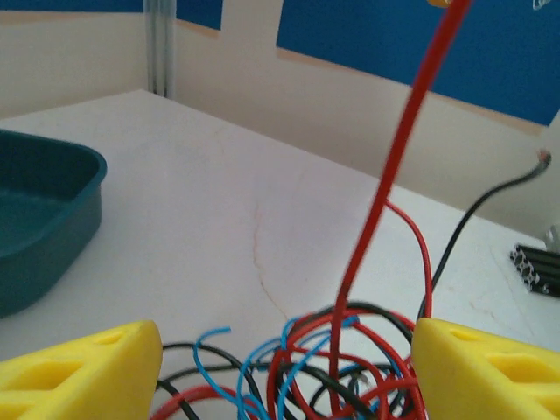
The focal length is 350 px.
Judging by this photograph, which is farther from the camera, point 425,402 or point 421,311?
point 421,311

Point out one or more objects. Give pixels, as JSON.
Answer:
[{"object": "cables", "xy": [332, 367]}]

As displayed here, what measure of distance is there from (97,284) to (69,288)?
0.064 feet

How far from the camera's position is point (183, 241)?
0.33 m

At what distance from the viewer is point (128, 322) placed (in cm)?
24.8

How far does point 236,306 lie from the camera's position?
27.7 centimetres

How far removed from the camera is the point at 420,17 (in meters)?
0.47

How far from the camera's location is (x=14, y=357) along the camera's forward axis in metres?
0.21

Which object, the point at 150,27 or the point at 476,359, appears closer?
the point at 476,359

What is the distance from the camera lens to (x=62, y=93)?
0.54 meters

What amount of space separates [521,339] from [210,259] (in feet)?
0.94

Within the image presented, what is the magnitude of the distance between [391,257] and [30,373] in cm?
34.3

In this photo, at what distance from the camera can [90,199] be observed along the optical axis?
0.27 metres

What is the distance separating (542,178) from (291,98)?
39.9cm

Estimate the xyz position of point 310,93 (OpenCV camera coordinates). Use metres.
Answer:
(0.050, -0.195, 0.576)

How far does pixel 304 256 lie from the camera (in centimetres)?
34.2

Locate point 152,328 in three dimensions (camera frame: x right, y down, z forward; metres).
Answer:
(-0.034, 0.031, 0.090)

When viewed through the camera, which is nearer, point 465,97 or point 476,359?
point 476,359
